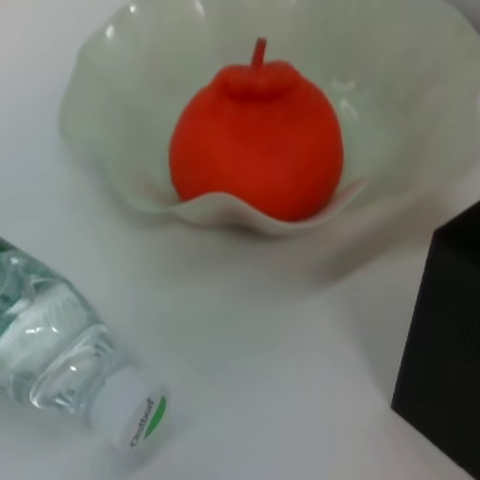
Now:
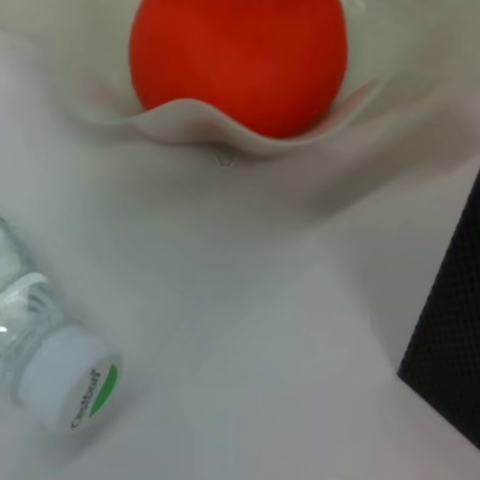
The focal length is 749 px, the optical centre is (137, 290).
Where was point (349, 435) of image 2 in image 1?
[351, 456]
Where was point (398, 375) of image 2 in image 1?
[391, 407]
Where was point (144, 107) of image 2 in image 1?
[181, 198]
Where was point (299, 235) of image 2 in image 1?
[308, 298]
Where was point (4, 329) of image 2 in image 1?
[76, 368]
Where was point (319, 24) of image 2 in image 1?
[319, 133]
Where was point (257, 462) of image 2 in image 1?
[278, 477]
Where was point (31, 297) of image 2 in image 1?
[96, 344]
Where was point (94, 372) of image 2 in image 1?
[149, 400]
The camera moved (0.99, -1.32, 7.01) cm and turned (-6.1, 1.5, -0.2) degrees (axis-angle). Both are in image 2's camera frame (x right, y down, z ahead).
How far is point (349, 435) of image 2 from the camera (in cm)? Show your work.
In image 1: (351, 456)
Lens distortion: small
Corrected for the turn = (351, 456) rotated by (6.1, -1.5, 0.2) degrees = (326, 374)
Disparity in y = 374 − 435 = -61 px
Pixels from centre = 374 − 290 = 84 px
Depth = (focal length × move down − pixels from centre × move ahead) / disparity = (749 × (-1.32) − 84 × 7.01) / (-61) = (-988.68 − 588.84) / (-61) = -1577.52 / (-61) = 25.9 cm
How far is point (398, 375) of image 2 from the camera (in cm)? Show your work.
In image 1: (391, 407)
Lens distortion: small
Corrected for the turn = (391, 407) rotated by (6.1, -1.5, 0.2) degrees = (366, 327)
Disparity in y = 327 − 375 = -48 px
Pixels from centre = 327 − 290 = 37 px
Depth = (focal length × move down − pixels from centre × move ahead) / disparity = (749 × (-1.32) − 37 × 7.01) / (-48) = (-988.68 − 259.37) / (-48) = -1248.05 / (-48) = 26.0 cm
